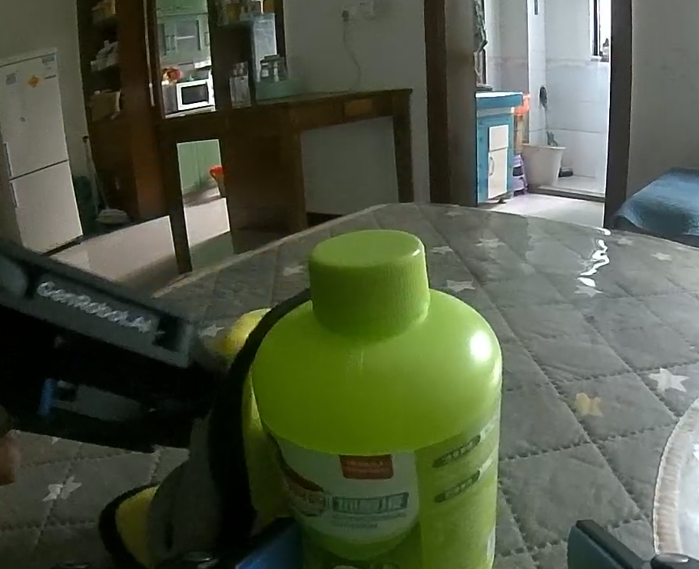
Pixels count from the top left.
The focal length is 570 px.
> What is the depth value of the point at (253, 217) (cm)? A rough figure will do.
323 cm
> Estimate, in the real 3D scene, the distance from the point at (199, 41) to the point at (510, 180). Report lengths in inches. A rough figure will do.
117 in
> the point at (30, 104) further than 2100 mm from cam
yes
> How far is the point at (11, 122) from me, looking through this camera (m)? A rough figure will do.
3.32 m
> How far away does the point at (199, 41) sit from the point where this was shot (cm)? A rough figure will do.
459 cm
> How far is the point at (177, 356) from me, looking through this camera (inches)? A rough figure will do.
6 in
